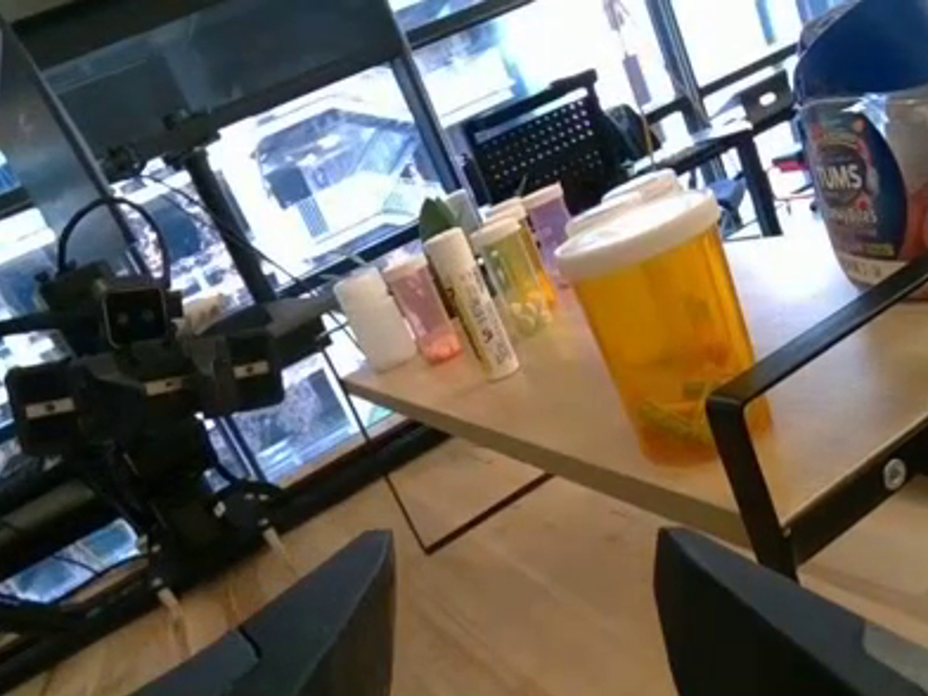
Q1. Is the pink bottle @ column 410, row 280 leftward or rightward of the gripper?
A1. left

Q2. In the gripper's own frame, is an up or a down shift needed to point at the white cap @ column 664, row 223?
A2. up

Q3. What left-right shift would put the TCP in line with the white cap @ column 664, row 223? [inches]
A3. right: 1.5 inches

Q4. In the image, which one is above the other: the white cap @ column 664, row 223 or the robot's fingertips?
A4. the white cap @ column 664, row 223

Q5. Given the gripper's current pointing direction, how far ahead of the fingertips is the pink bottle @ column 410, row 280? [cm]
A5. approximately 34.9 centimeters

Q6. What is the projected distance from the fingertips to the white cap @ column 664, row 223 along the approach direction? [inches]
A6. approximately 4.0 inches

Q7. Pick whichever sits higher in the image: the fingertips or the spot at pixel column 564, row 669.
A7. the fingertips

